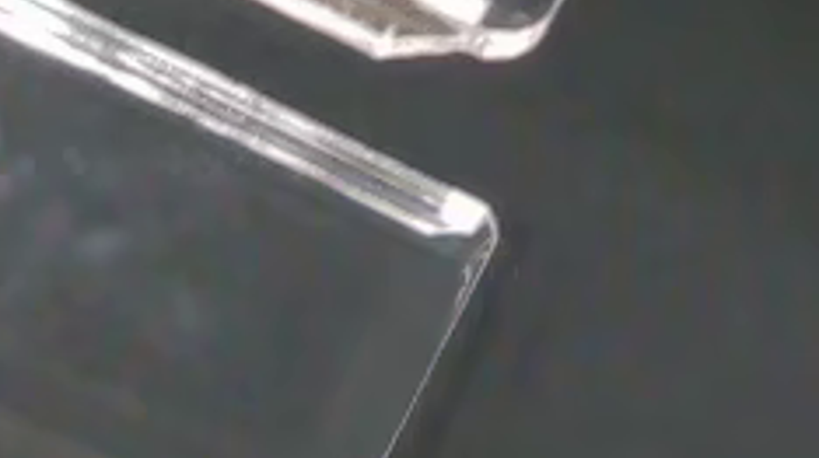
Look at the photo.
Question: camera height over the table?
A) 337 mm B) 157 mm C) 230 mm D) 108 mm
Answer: A)

